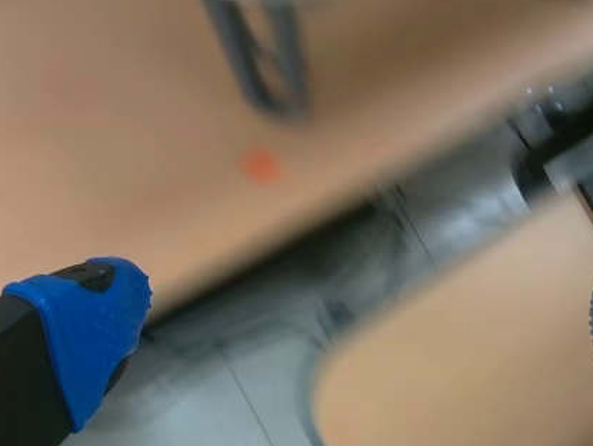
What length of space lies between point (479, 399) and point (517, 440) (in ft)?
0.123

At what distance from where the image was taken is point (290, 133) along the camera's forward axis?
419mm

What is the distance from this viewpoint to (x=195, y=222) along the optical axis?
416 mm

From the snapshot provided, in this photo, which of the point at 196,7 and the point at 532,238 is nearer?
the point at 532,238

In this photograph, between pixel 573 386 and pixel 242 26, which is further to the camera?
pixel 573 386

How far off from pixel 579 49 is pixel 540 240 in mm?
145

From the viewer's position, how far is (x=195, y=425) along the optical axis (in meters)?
1.110

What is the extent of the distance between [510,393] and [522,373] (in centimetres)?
1.6

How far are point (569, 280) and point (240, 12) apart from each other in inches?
10.77

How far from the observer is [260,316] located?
79.5 cm

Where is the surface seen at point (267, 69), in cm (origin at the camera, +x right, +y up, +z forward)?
(-1.8, 9.6, 36.3)

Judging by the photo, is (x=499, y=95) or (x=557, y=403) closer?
(x=557, y=403)

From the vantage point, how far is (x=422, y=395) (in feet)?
1.221

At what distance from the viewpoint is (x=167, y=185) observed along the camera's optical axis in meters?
0.420

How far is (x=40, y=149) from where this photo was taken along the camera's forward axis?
42.9 centimetres

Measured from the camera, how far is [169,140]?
1.393ft

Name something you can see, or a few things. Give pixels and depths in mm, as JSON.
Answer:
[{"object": "dark leg", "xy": [236, 46], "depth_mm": 311}, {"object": "blurred wooden floor", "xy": [30, 82], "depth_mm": 437}]

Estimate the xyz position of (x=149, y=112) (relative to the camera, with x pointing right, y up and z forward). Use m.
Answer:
(-0.109, 0.082, 0.428)
